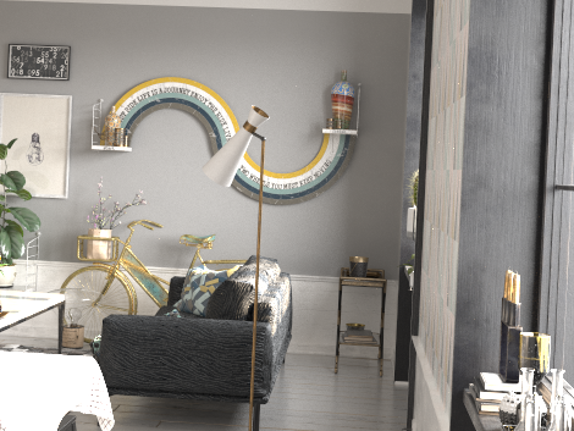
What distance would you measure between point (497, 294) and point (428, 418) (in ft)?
4.83

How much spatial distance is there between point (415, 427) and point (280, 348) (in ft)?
4.97

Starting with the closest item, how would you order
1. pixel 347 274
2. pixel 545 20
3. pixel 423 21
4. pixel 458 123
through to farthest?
pixel 545 20 < pixel 458 123 < pixel 423 21 < pixel 347 274

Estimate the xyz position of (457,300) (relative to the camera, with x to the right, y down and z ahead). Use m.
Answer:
(0.50, 0.25, 3.18)

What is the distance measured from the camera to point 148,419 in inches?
234

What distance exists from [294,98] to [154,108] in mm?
1087

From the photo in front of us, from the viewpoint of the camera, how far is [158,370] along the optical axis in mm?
5627

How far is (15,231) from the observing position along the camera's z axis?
8164 mm

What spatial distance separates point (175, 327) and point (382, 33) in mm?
3469

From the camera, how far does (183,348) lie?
18.4 ft

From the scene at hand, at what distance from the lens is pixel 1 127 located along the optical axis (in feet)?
27.5

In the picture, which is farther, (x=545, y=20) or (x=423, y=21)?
(x=423, y=21)

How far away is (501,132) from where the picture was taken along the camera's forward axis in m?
3.15

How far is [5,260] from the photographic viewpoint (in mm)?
8149

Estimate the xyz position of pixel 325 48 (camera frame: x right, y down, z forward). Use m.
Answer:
(0.29, -1.28, 8.22)

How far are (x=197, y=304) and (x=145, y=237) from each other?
145 cm

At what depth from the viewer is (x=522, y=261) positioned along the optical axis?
316cm

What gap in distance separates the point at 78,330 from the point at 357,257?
2121mm

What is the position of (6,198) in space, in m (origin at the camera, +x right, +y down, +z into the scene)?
(-2.20, -0.14, 8.44)

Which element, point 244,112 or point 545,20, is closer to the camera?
point 545,20

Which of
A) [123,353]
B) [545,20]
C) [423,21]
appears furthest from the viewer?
[423,21]

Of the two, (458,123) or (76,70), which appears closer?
(458,123)

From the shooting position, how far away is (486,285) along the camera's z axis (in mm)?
3170
